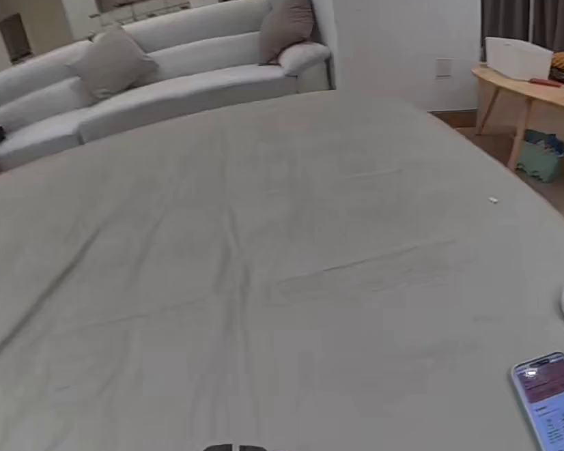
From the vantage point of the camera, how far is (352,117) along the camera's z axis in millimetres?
897

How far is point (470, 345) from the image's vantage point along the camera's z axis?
0.356 meters

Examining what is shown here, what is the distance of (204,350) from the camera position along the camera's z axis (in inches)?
15.04

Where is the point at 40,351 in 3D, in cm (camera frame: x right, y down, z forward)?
(-29.2, 14.7, 39.2)

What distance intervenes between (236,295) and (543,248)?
0.417 m

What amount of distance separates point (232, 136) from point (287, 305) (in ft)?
1.810

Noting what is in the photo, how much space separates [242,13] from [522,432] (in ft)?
8.224

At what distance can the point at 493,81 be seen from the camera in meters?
1.392

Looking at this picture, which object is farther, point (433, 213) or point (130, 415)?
point (433, 213)

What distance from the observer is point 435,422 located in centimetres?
29.6

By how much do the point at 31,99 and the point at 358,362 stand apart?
2.692 m

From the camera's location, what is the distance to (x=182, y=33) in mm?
2221

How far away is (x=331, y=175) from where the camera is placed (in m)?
0.665

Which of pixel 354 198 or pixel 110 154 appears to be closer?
pixel 354 198

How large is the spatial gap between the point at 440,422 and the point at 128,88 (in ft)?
7.847

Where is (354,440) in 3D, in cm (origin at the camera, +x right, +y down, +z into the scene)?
(6.6, 17.8, 29.1)

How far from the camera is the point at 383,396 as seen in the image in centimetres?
32.2

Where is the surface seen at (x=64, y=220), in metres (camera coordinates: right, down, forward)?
(-0.403, -0.020, 0.652)

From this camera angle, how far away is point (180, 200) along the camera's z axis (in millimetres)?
650

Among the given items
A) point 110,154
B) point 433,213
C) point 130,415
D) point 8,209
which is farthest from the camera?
point 110,154

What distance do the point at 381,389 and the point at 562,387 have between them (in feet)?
0.630

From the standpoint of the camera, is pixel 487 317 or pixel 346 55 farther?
pixel 346 55

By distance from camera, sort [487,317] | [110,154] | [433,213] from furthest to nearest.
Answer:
1. [110,154]
2. [433,213]
3. [487,317]
